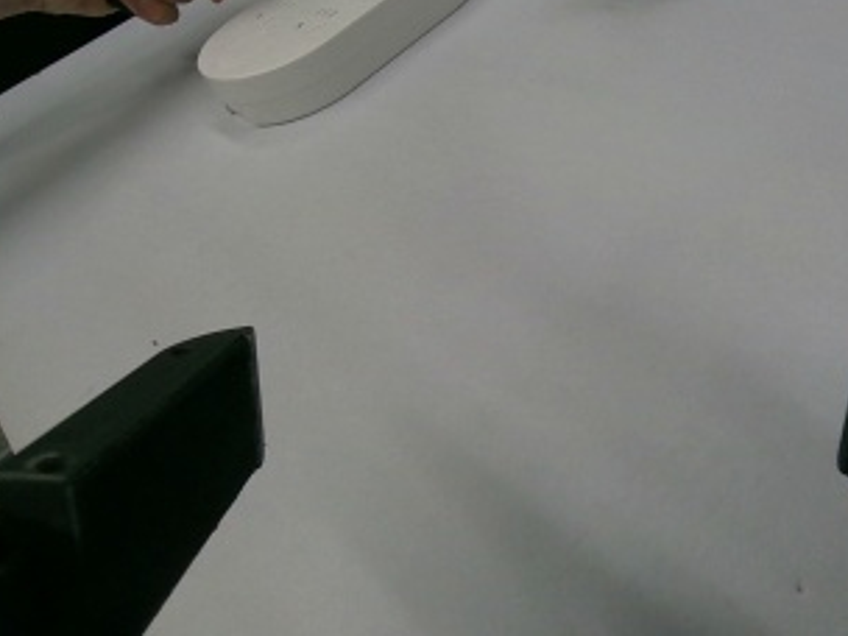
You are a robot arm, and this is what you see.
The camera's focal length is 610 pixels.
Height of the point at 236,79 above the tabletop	2.9 cm
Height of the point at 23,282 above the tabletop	0.0 cm
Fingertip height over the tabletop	6.0 cm
